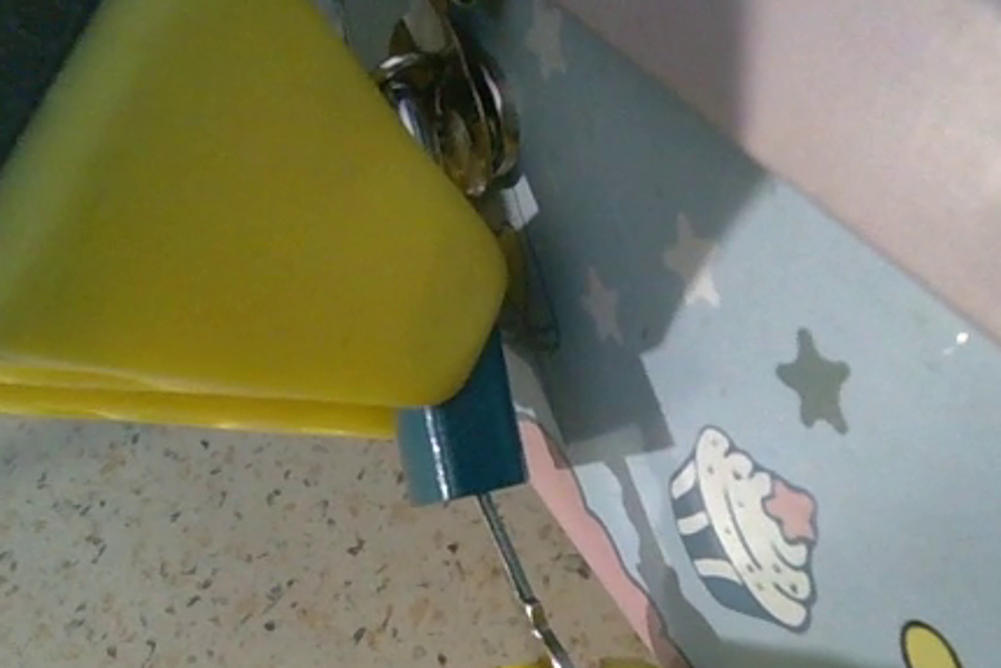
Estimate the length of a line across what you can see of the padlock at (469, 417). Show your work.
Physical size ≈ 1.1 cm
Endpoints: (398, 432), (512, 409)
Size in pixels = √((512 − 398)² + (432 − 409)²) = 116 px
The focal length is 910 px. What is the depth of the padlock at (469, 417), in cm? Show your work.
Distance from the camera = focal length × physical size / size in pixels = 910 × 1.1 / 116 = 8.6 cm
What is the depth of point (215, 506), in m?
0.190
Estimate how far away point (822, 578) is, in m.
0.067
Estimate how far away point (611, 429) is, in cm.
8.6
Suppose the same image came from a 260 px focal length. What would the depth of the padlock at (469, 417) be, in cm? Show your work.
Distance from the camera = focal length × physical size / size in pixels = 260 × 1.1 / 116 = 2.5 cm
